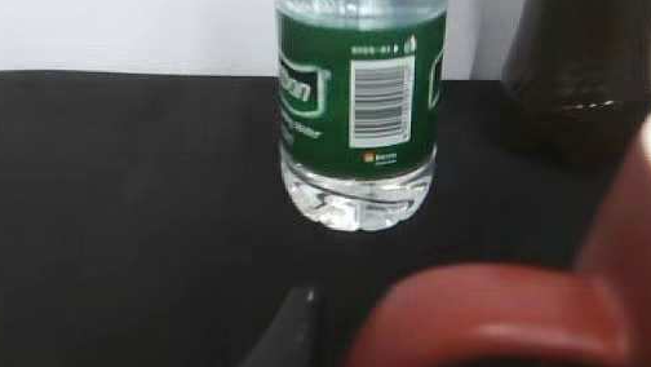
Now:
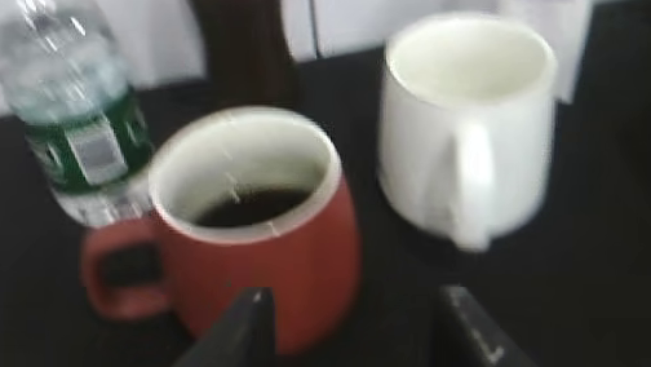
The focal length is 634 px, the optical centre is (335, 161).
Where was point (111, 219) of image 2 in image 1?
[353, 223]
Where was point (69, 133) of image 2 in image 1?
[357, 54]
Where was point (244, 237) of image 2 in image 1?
out of view
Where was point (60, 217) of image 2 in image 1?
[274, 204]
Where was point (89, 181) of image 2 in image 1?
[352, 148]
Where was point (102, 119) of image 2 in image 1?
[410, 48]
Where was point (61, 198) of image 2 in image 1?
[293, 170]
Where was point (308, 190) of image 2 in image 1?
out of view
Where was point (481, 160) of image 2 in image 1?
out of view
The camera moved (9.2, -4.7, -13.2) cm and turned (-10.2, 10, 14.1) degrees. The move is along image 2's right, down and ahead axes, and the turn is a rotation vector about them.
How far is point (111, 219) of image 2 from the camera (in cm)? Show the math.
In image 1: (353, 223)
Lens distortion: small
With the camera's turn undone = (353, 223) rotated by (10.2, -10, -14.1) degrees = (243, 118)
Shift in x = 243 - 111 = 132 px
Pixels from centre = 243 - 335 = -92 px
Depth = (focal length × move right - pixels from centre × move ahead) / shift = (634 × 9.2 - (-92) × (-13.2)) / 132 = (5832.8 - 1214.4) / 132 = 4618.4 / 132 = 35.0 cm
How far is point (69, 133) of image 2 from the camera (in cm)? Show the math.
In image 1: (357, 54)
Lens distortion: small
With the camera's turn undone = (357, 54) rotated by (10.2, -10, -14.1) degrees = (202, -57)
Shift in y = -57 - 133 = -190 px
Pixels from centre = -57 - 161 = -218 px
Depth = (focal length × move down - pixels from centre × move ahead) / shift = (634 × (-4.7) - (-218) × (-13.2)) / (-190) = (-2979.8 - 2877.6) / (-190) = -5857.4 / (-190) = 30.8 cm
